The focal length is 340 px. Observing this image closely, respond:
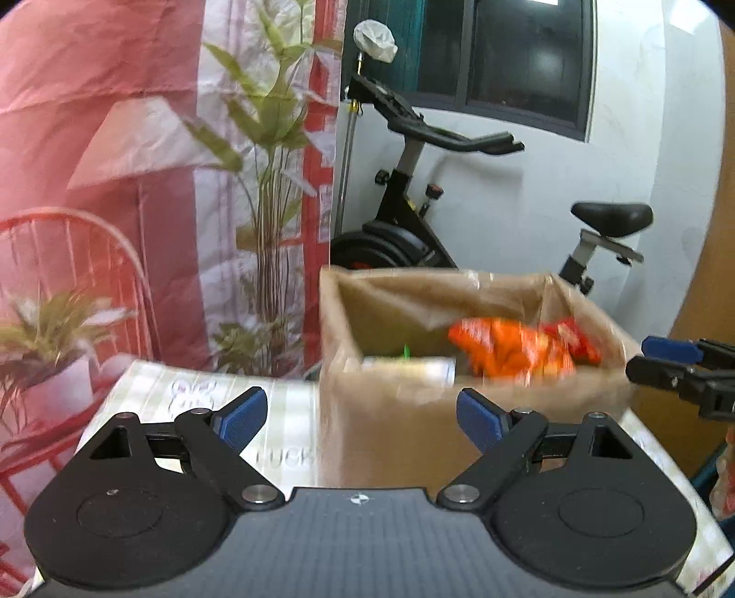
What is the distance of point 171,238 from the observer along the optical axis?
19.69 inches

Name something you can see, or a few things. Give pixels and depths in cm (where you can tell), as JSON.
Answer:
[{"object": "checked tablecloth", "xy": [285, 405], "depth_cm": 47.1}, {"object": "red packet", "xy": [577, 341], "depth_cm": 30.6}, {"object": "brown paper bag", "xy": [404, 423], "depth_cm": 20.9}, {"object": "exercise bike", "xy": [414, 221], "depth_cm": 100.0}, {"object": "white cracker pack", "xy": [409, 368]}]

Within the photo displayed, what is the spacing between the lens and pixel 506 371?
10.83 inches

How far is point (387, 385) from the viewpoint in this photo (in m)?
0.199

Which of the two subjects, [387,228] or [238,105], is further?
[387,228]

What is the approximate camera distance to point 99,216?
0.372 m

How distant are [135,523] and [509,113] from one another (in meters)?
1.371

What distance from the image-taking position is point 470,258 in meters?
1.221

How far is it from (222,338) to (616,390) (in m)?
0.686

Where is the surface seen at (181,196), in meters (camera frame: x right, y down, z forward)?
(-0.292, -0.188, 0.487)

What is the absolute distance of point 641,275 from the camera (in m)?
0.829

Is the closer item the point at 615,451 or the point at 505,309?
the point at 615,451

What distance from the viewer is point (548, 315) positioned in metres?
0.391

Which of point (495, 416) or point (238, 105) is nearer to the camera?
point (495, 416)

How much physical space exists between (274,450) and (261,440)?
2.4 cm

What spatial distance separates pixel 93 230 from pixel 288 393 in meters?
0.383

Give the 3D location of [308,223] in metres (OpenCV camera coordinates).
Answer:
(-0.120, -0.206, 0.780)

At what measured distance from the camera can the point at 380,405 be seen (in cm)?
20.0
